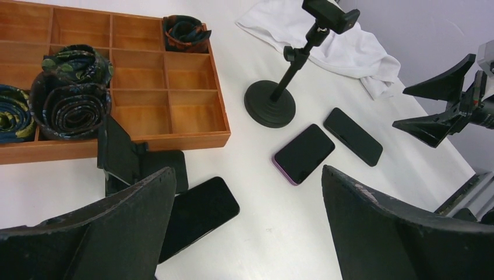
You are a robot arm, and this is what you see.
<question>Determine the axial distance between the fingertips and the purple-edged phone located at [297, 160]. [m]</question>
<answer>~0.194 m.</answer>
<question>By how much should the gripper move forward to bring its tips level with the low stand located at [268, 98] (m)?</question>
<answer>~0.310 m.</answer>
<question>Is the low stand located at [268, 98] rightward of where the gripper currently is?</question>
<answer>Yes.</answer>
<question>Left or right of the gripper: the purple-edged phone located at [297, 160]?</question>
<answer>Right.</answer>
